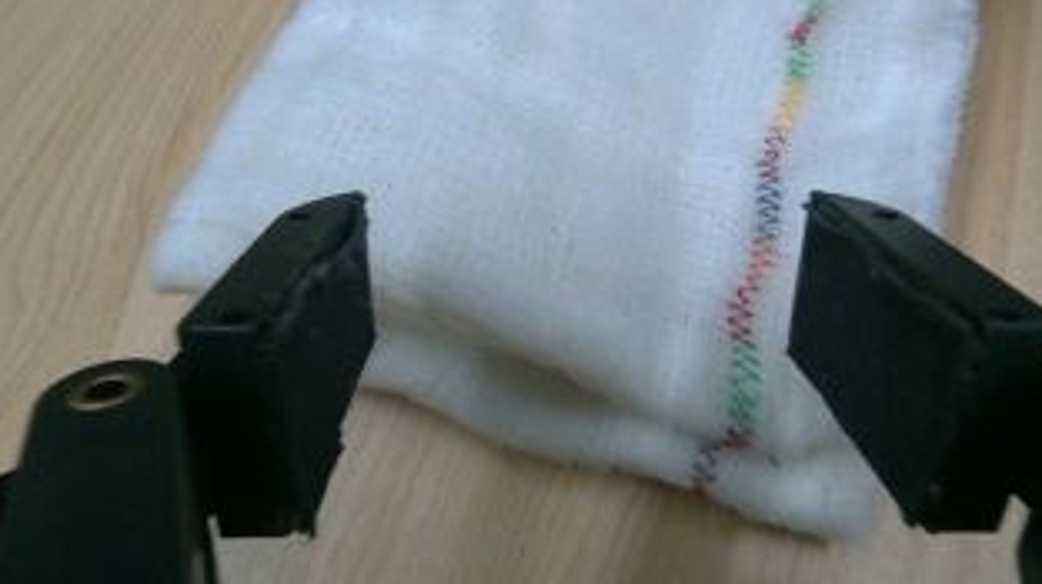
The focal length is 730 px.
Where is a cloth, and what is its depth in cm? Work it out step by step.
Position in the image: (609, 51)
Endpoints: (269, 56), (939, 210)
Apparent span = √((939 − 269)² + (210 − 56)²) = 687 px
Physical span ≈ 12.3 cm
Depth = focal length × physical span / apparent span = 730 × 12.3 / 687 = 13.1 cm
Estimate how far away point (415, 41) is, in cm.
13.0
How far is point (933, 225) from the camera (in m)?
0.126
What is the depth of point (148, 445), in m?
0.064
